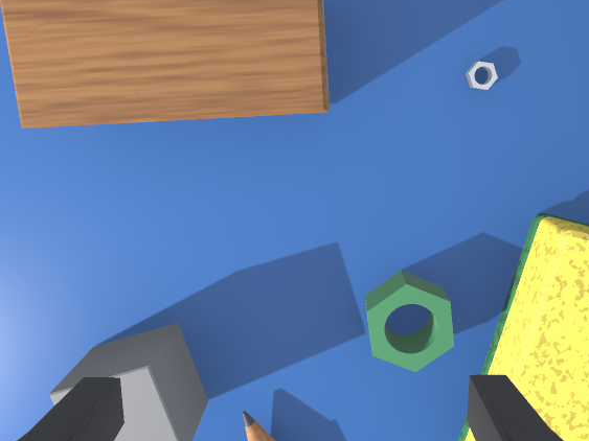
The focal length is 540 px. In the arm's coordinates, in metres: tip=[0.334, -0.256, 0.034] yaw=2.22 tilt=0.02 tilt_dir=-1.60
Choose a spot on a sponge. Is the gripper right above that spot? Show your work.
Sponge: at (588, 339)
Where the gripper would land: (313, 260)
Offset right in the image ≈ 0.100 m
Offset up in the image ≈ -0.020 m
Image right, in the arm's axes = (cos(yaw), sin(yaw)) = (cos(2.22), sin(2.22)) = (-0.605, 0.797)
Image up, in the arm's axes = (-sin(yaw), cos(yaw)) = (-0.797, -0.605)
Move = offset right · image right + offset up · image up = 0.100 · (-0.605, 0.797) + (-0.020) · (-0.797, -0.605) = (-0.045, 0.092) m
New position = tip + move = (0.334, -0.256) + (-0.045, 0.092) = (0.289, -0.164) m
Distance to move = √((-0.045)² + 0.092²) = 0.102 m
Lined up (within 0.02 m)? 0.102 ≥ 0.02, so no
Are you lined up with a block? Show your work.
Block: at (148, 392)
Where the gripper would land: (313, 260)
Offset right in the image ≈ -0.058 m
Offset up in the image ≈ -0.036 m
Image right, in the arm's axes = (cos(yaw), sin(yaw)) = (cos(2.22), sin(2.22)) = (-0.605, 0.797)
Image up, in the arm's axes = (-sin(yaw), cos(yaw)) = (-0.797, -0.605)
Move = offset right · image right + offset up · image up = -0.058 · (-0.605, 0.797) + (-0.036) · (-0.797, -0.605) = (0.064, -0.024) m
New position = tip + move = (0.334, -0.256) + (0.064, -0.024) = (0.398, -0.280) m
Distance to move = √(0.064² + (-0.024)²) = 0.068 m
Lined up (within 0.02 m)? 0.068 ≥ 0.02, so no
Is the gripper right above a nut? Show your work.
Nut: at (420, 341)
Where the gripper would land: (313, 260)
Offset right in the image ≈ 0.043 m
Offset up in the image ≈ -0.031 m
Image right, in the arm's axes = (cos(yaw), sin(yaw)) = (cos(2.22), sin(2.22)) = (-0.605, 0.797)
Image up, in the arm's axes = (-sin(yaw), cos(yaw)) = (-0.797, -0.605)
Move = offset right · image right + offset up · image up = 0.043 · (-0.605, 0.797) + (-0.031) · (-0.797, -0.605) = (-0.001, 0.053) m
New position = tip + move = (0.334, -0.256) + (-0.001, 0.053) = (0.333, -0.203) m
Distance to move = √((-0.001)² + 0.053²) = 0.053 m
Lined up (within 0.02 m)? 0.053 ≥ 0.02, so no
